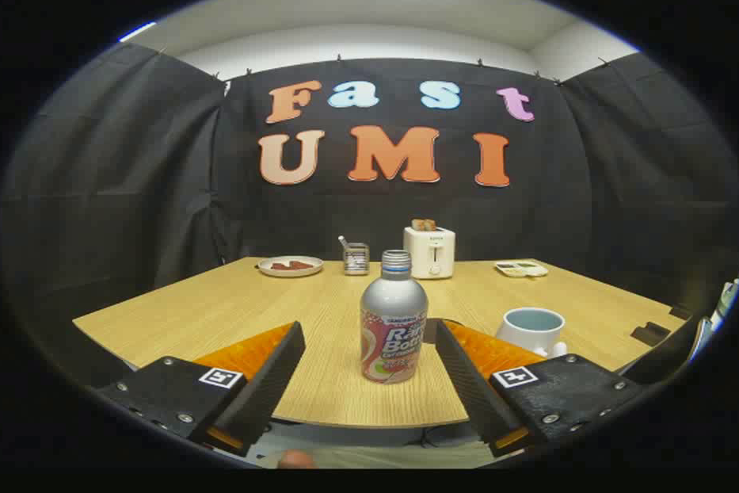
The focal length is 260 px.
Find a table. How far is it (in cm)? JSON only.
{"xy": [206, 306], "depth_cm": 44.7}
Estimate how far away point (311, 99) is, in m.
0.926
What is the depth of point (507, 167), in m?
0.867
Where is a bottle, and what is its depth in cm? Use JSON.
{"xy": [393, 321], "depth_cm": 21.5}
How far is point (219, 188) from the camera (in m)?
1.014
